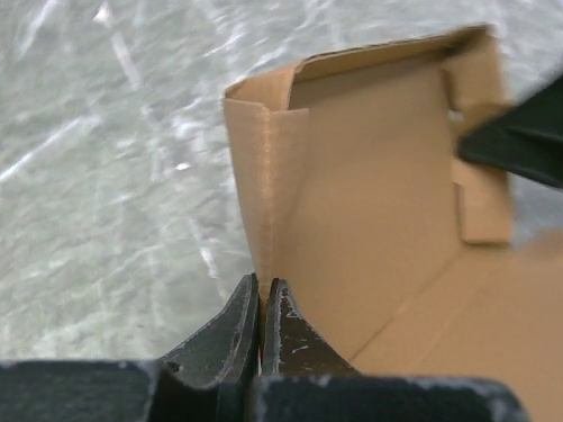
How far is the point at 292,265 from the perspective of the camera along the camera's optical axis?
0.550 feet

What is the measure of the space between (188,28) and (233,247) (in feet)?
0.698

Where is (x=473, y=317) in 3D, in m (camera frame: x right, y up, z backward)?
(0.104, -0.058, -0.233)

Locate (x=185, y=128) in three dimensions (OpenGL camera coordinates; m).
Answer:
(-0.071, 0.061, -0.333)

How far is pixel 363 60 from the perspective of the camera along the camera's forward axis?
0.203 meters

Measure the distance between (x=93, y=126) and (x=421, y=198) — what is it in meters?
0.227

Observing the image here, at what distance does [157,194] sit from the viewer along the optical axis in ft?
0.977

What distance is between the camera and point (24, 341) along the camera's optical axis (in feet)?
0.759

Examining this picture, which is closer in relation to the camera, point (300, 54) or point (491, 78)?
point (491, 78)

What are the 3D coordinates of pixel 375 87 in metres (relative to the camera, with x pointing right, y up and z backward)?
(0.047, 0.061, -0.221)

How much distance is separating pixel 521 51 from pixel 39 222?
1.756ft

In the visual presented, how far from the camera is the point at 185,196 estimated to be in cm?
30.3

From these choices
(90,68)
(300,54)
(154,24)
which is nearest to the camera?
(90,68)

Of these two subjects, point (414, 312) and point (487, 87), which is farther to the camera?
point (487, 87)

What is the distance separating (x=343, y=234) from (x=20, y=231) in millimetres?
195

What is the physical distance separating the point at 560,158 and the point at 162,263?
0.236 m

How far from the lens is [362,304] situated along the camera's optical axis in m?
0.203

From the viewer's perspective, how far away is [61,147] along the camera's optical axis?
0.977 ft

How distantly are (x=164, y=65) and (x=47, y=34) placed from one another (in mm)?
90

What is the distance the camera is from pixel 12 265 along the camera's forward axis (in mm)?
250

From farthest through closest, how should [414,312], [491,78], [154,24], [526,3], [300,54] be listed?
[526,3], [300,54], [154,24], [491,78], [414,312]

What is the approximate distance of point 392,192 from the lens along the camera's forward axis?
0.228 metres

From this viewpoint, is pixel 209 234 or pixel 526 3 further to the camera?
pixel 526 3
